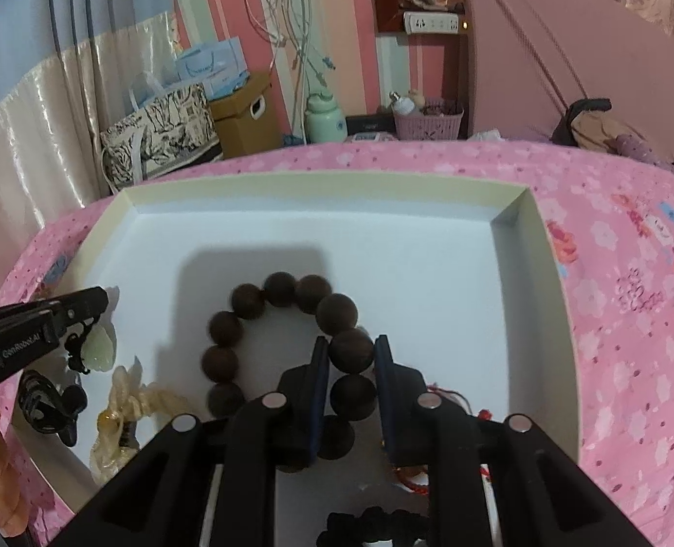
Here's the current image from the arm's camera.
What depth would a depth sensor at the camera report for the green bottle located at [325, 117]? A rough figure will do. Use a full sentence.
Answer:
Measured from the camera, the green bottle located at [325, 117] is 0.74 m away.
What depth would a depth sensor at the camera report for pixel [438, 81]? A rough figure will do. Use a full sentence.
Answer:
Measured from the camera, pixel [438, 81] is 0.71 m away.
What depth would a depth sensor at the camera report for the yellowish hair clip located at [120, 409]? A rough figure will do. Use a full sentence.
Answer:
Measured from the camera, the yellowish hair clip located at [120, 409] is 0.11 m away.
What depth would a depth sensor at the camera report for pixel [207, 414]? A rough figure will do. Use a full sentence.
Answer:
Measured from the camera, pixel [207, 414] is 0.13 m away.
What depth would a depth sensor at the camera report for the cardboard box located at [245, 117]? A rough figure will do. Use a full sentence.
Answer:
Measured from the camera, the cardboard box located at [245, 117] is 0.61 m away.
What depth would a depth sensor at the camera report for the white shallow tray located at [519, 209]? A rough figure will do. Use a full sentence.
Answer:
Measured from the camera, the white shallow tray located at [519, 209] is 0.16 m away.
